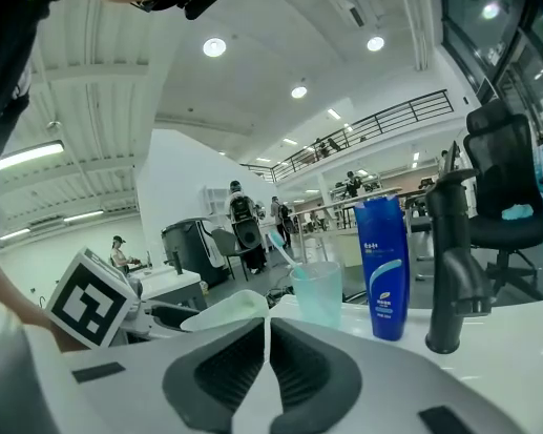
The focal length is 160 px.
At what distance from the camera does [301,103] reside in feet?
17.124

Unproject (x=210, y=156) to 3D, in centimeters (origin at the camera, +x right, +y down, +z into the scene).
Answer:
(-144.5, -148.5, 360.7)

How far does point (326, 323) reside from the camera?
18.9 cm

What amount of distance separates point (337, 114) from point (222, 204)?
5.586 metres

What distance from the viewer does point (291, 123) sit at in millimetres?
6066

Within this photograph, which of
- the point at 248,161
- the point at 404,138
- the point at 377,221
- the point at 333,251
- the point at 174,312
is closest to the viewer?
the point at 377,221

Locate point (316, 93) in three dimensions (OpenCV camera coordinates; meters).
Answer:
(1.516, -4.250, 4.696)

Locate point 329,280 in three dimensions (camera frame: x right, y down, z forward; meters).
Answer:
(0.077, 0.082, 0.193)

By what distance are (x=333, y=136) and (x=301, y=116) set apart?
1434 mm

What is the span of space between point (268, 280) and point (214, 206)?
6.972 ft

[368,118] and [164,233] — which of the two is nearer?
[164,233]

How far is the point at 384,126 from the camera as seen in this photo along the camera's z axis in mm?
3942

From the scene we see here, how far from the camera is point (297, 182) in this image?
5.989m

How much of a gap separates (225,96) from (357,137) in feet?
14.941

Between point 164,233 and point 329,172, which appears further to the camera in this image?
point 329,172

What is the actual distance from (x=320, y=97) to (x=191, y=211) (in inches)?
220.75

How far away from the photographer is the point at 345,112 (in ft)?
17.658

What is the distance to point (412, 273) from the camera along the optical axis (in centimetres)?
102.9

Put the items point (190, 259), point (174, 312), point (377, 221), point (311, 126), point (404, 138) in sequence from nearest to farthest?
1. point (377, 221)
2. point (174, 312)
3. point (190, 259)
4. point (404, 138)
5. point (311, 126)

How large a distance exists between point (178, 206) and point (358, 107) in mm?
6150

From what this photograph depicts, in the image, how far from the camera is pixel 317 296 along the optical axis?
187mm

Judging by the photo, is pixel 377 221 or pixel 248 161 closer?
pixel 377 221

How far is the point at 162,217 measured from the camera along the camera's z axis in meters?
2.361
